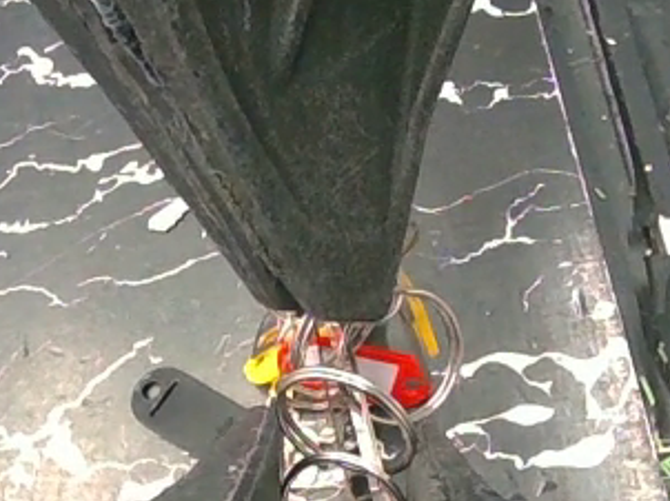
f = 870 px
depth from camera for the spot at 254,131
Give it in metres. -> Roughly 0.103 m from the viewpoint.
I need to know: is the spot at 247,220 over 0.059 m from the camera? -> yes
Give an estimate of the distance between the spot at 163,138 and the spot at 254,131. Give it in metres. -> It's about 0.017 m.
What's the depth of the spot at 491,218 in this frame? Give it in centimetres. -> It's 29.9 cm away.
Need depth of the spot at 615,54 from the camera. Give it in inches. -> Its depth is about 12.6 in.
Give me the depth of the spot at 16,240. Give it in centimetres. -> That's 33.3 cm.
